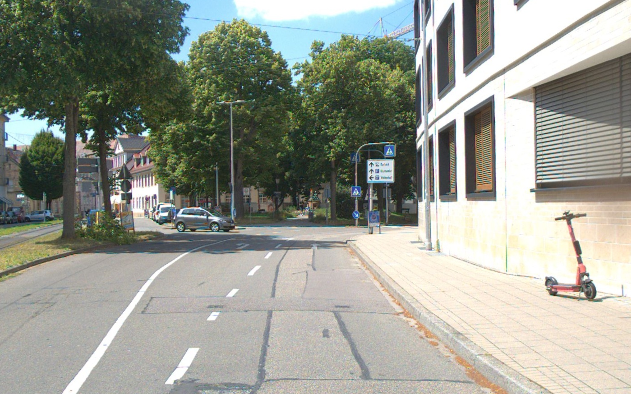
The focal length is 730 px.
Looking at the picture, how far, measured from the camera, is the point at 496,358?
23.0 feet

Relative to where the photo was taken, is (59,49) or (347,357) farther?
(59,49)

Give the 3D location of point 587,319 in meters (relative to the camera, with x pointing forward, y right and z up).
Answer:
(8.46, 3.15, -1.36)

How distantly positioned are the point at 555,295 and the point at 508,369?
4.74 m

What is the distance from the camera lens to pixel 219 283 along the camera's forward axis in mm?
14846

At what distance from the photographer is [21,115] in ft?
125

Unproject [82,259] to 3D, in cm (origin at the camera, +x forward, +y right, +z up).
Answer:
(2199, -708, -183)

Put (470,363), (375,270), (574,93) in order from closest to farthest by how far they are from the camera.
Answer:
1. (470,363)
2. (574,93)
3. (375,270)

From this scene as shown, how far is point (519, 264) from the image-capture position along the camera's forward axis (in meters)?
14.3

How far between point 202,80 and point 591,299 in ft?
177

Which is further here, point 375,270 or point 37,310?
point 375,270

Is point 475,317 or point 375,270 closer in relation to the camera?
point 475,317

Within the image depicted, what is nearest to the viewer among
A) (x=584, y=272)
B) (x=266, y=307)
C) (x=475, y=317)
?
(x=475, y=317)

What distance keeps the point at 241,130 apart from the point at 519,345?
56040 mm

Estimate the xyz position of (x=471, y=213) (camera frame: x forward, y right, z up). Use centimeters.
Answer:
(1806, 385, -39)

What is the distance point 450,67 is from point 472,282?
403 inches

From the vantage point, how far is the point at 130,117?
1671 inches

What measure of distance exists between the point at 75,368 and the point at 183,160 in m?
66.4

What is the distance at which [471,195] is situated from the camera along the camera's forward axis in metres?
18.1

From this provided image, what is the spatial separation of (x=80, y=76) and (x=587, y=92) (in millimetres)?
20454

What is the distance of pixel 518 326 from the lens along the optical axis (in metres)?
8.46

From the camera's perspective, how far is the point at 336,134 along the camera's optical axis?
64.0 metres

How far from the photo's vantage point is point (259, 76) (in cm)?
6210
